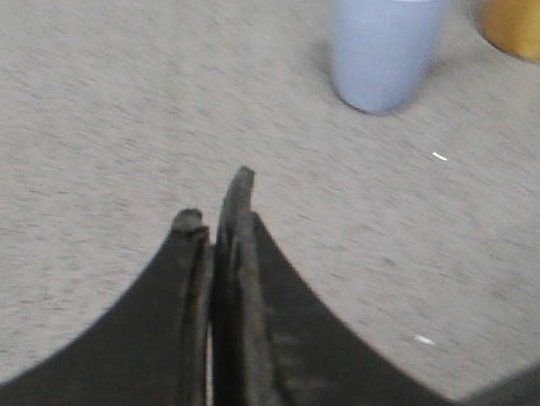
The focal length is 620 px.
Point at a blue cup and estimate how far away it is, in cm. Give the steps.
Location: (385, 26)
Edges: (333, 23), (441, 21)
Size in pixels = sqrt((441 - 333)^2 + (23 - 21)^2) = 108 px
Real size ≈ 6.7 cm
Distance from the camera = focal length * real size / size in pixels = 620 * 6.7 / 108 = 38.5 cm
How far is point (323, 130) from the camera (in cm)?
43.9
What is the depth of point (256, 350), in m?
0.07
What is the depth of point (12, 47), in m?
0.52
